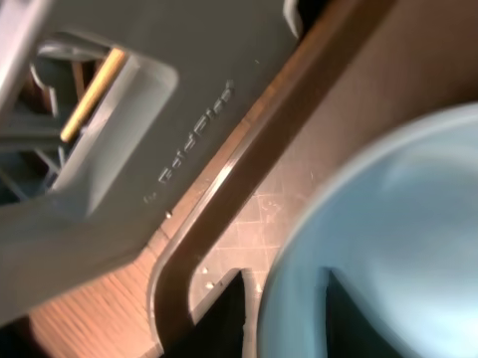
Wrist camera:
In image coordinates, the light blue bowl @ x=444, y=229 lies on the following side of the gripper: right.
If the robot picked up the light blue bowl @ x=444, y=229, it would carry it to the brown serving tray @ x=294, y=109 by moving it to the left in the frame.
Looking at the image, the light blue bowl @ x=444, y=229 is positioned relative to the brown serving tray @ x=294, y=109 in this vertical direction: down.
